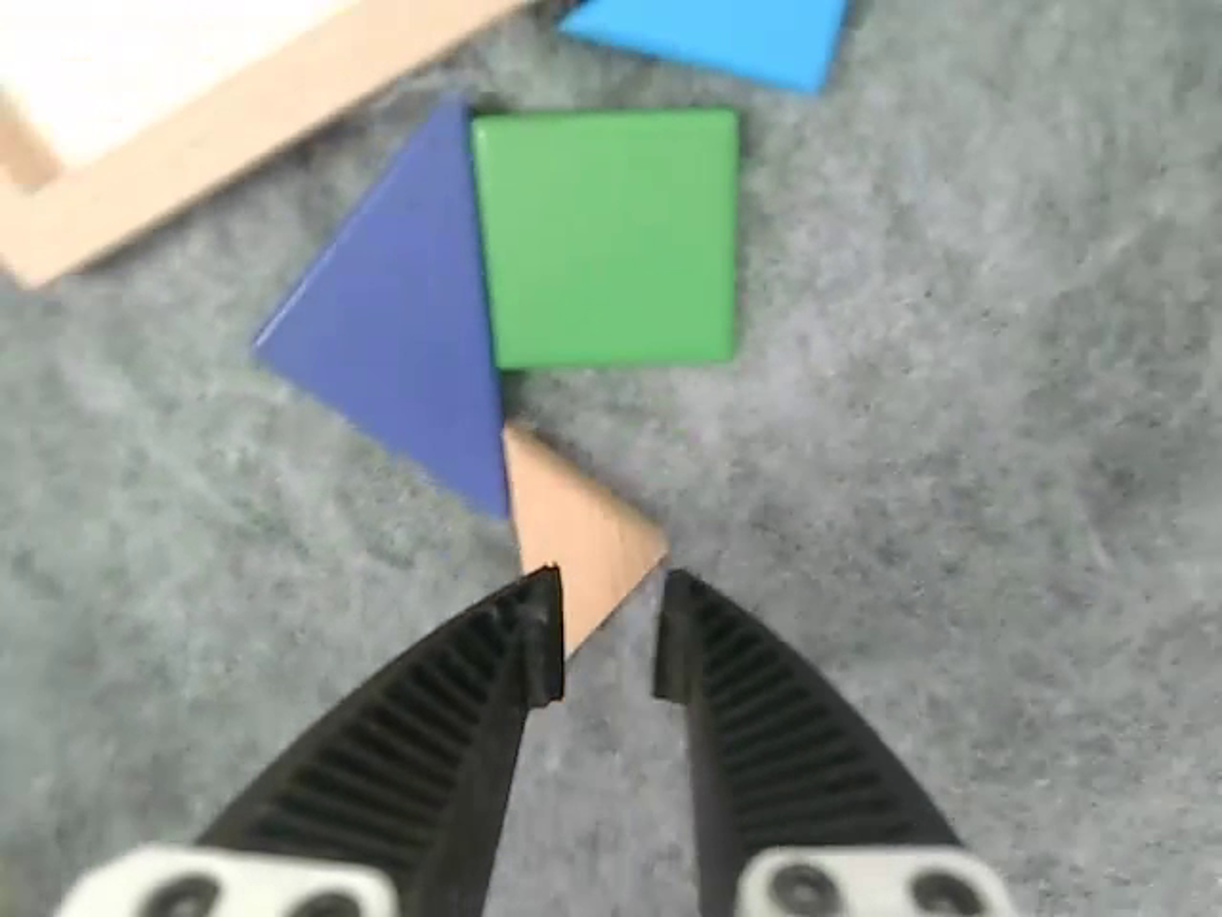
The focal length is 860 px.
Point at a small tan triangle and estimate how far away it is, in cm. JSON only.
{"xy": [575, 526], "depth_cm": 14.1}
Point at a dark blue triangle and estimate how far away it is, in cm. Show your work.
Position in the image: (403, 335)
Endpoints: (258, 332), (485, 306)
Size in pixels = √((485 − 258)² + (332 − 306)²) = 228 px
True size ≈ 3.2 cm
Distance = focal length × true size ÷ size in pixels = 860 × 3.2 ÷ 228 = 12.1 cm
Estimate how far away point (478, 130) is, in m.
0.116
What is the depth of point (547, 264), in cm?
12.3
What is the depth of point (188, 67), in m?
0.115
